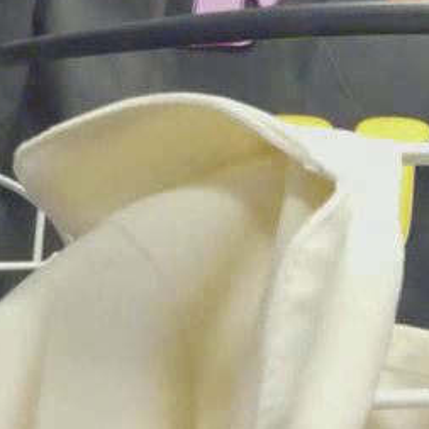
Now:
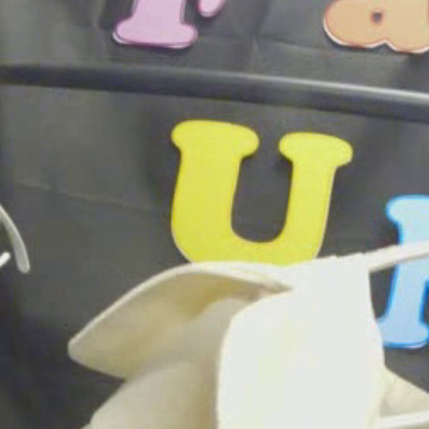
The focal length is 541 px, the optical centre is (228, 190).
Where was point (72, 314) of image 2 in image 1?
hidden
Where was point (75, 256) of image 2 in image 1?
hidden
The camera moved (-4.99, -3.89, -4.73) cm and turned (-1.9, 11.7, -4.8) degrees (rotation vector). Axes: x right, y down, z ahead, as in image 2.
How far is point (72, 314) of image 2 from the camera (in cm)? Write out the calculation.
Match in image 1: hidden, so can't triangulate
Depth by eye ≈ 93.2 cm
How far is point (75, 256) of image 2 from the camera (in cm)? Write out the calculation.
Match in image 1: hidden, so can't triangulate
Depth by eye ≈ 96.7 cm
